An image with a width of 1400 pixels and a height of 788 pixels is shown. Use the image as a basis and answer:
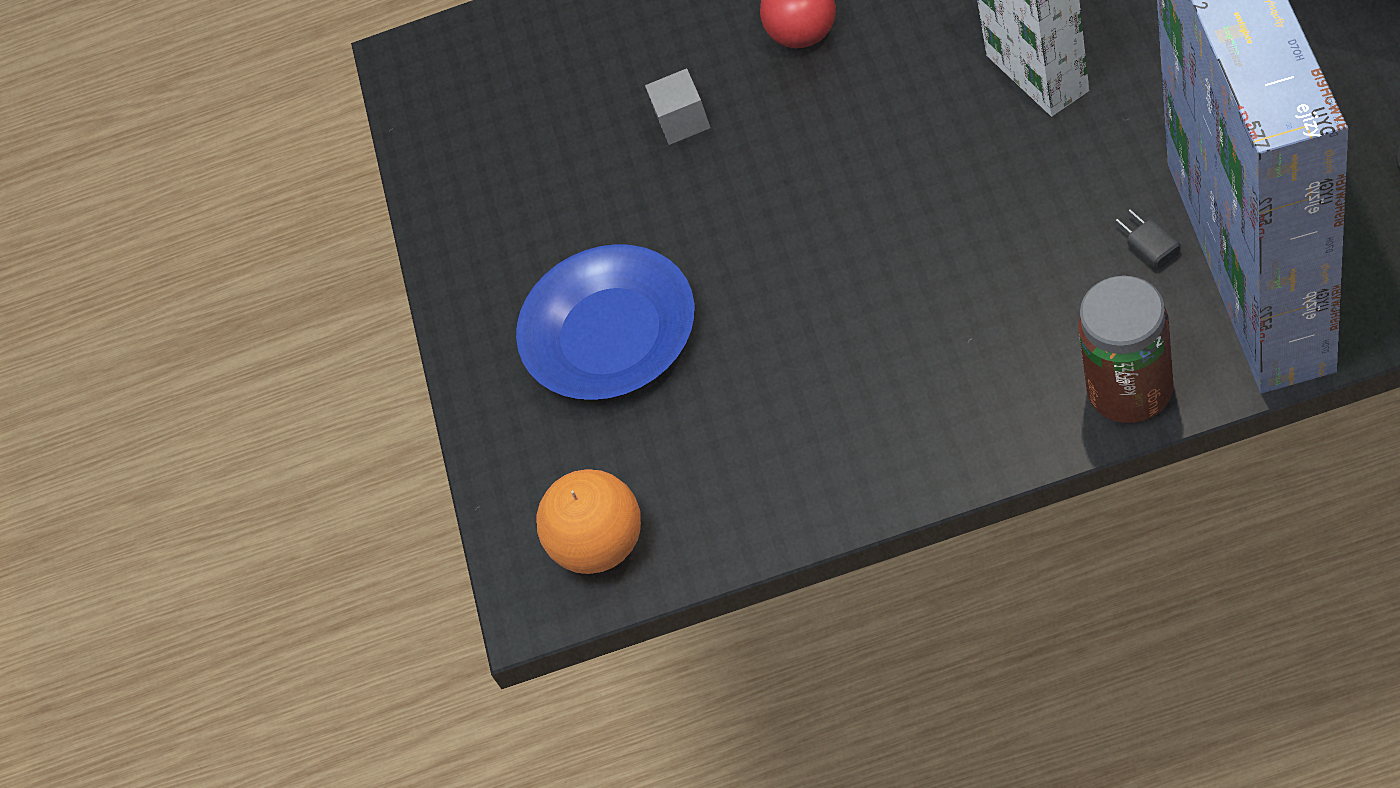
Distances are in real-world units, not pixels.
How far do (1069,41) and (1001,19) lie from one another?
5.9 cm

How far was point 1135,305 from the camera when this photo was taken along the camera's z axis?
1.531 metres

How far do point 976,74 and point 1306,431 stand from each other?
2.923 feet

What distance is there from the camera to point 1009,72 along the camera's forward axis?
179.0cm

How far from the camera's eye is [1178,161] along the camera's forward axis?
65.50 inches

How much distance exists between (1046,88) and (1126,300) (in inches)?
10.65

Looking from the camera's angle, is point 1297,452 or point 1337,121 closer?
point 1337,121

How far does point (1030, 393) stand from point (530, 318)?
15.86 inches

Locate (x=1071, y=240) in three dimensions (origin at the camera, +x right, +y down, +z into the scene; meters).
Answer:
(0.287, -0.119, 1.703)

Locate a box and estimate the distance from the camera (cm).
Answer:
(1259, 176), 137.7 cm

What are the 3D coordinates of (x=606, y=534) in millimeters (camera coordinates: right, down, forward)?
(-67, 101, 1591)

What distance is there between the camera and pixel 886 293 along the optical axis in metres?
1.715

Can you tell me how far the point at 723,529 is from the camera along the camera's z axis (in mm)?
1639

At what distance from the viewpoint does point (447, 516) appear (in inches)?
106.22

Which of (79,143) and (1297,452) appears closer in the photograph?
(1297,452)

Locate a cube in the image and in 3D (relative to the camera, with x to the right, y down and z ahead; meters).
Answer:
(678, 106), at (-0.018, -0.236, 1.809)

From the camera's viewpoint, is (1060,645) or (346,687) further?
(346,687)

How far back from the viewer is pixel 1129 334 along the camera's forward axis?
1.520 metres

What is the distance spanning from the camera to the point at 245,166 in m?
3.068
